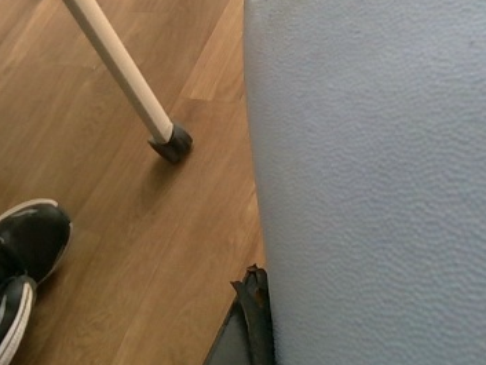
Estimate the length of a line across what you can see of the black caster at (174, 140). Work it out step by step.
True size ~ 4.4 cm
Edge pixels: (160, 155), (185, 130)
Apparent size = sqrt((185 - 160)**2 + (155 - 130)**2) = 35 px
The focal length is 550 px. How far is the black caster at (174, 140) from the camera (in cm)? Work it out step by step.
Distance = focal length * true size / apparent size = 550 * 4.4 / 35 = 69.1 cm
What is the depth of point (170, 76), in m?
0.85
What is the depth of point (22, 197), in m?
0.85
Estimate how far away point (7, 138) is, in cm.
95.7
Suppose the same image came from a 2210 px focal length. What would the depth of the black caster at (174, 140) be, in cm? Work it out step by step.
Distance = focal length * true size / apparent size = 2210 * 4.4 / 35 = 277.8 cm
